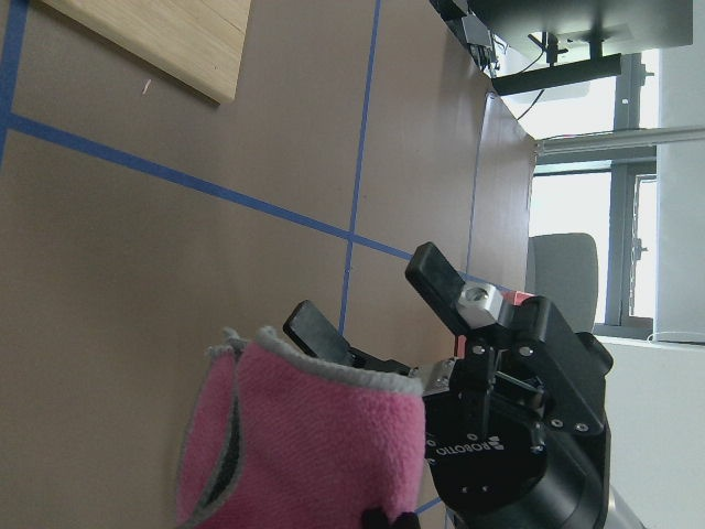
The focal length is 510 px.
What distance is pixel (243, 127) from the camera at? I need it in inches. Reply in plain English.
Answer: The estimated depth of pixel (243, 127) from the camera is 18.8 inches.
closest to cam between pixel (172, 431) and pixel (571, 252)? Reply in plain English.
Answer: For pixel (172, 431) versus pixel (571, 252), closer to the camera is pixel (172, 431).
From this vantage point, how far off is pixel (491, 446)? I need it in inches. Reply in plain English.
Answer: The z-distance from the camera to pixel (491, 446) is 9.1 inches.
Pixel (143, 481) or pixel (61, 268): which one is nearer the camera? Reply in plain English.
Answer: Pixel (143, 481) and pixel (61, 268) differ in depth, and the closer of them is pixel (61, 268).
